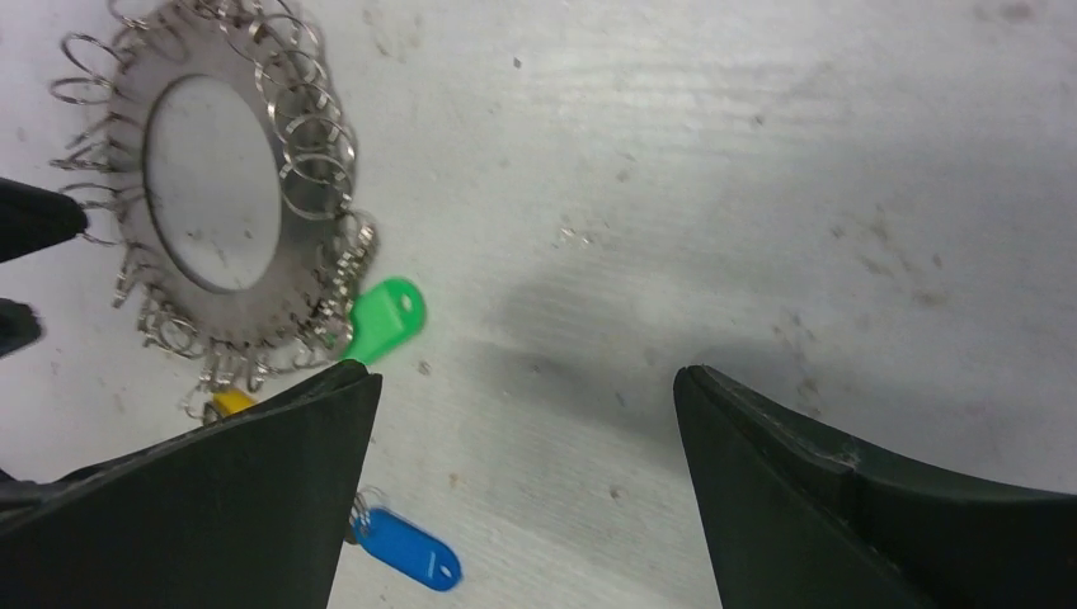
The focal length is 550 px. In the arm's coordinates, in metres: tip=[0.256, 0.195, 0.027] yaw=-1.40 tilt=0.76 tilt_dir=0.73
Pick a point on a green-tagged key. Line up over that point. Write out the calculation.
Green-tagged key: pixel (390, 307)
Going straight down, the gripper lands at: (558, 346)
Error right in the picture ≈ -0.064 m
Error up in the picture ≈ 0.005 m
Picture right, in the arm's axes = (cos(yaw), sin(yaw)) = (cos(-1.40), sin(-1.40)) = (0.170, -0.985)
Picture up, in the arm's axes = (-sin(yaw), cos(yaw)) = (0.985, 0.170)
Move = error right × picture right + error up × picture up = -0.064 × (0.170, -0.985) + 0.005 × (0.985, 0.170) = (-0.006, 0.064) m
New position = tip + move = (0.256, 0.195) + (-0.006, 0.064) = (0.250, 0.259) m
Length of the move = √((-0.006)² + 0.064²) = 0.064 m
Already lined up (within 0.02 m)? 0.064 ≥ 0.02, so no
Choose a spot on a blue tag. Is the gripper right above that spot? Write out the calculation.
Blue tag: pixel (398, 544)
Going straight down, the gripper lands at: (558, 346)
Error right in the picture ≈ -0.065 m
Error up in the picture ≈ -0.091 m
Picture right, in the arm's axes = (cos(yaw), sin(yaw)) = (cos(-1.40), sin(-1.40)) = (0.170, -0.985)
Picture up, in the arm's axes = (-sin(yaw), cos(yaw)) = (0.985, 0.170)
Move = error right × picture right + error up × picture up = -0.065 × (0.170, -0.985) + (-0.091) × (0.985, 0.170) = (-0.101, 0.049) m
New position = tip + move = (0.256, 0.195) + (-0.101, 0.049) = (0.155, 0.244) m
Length of the move = √((-0.101)² + 0.049²) = 0.112 m
Lined up (within 0.02 m)? 0.112 ≥ 0.02, so no
